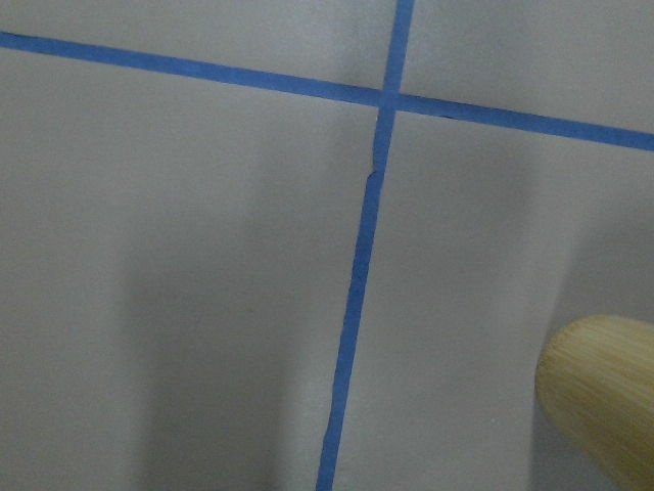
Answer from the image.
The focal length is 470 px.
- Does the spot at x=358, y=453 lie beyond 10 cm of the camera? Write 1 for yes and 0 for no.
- 1
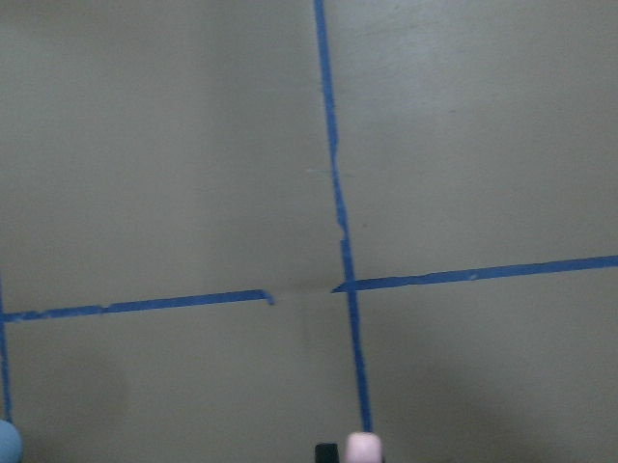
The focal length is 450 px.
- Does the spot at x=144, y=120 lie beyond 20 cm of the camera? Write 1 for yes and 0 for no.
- 1
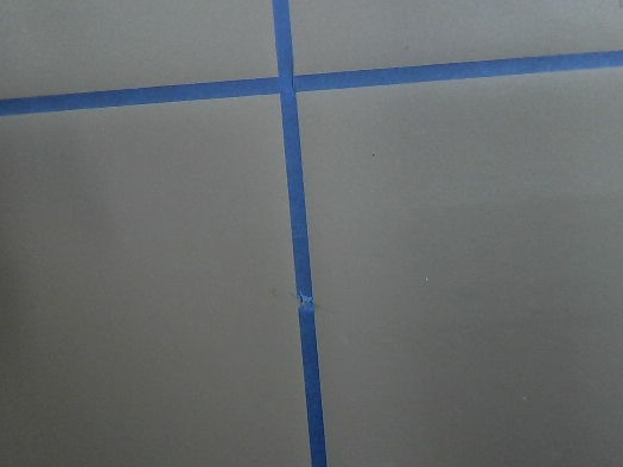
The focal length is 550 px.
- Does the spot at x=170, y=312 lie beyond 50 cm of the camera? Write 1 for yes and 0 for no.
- 0
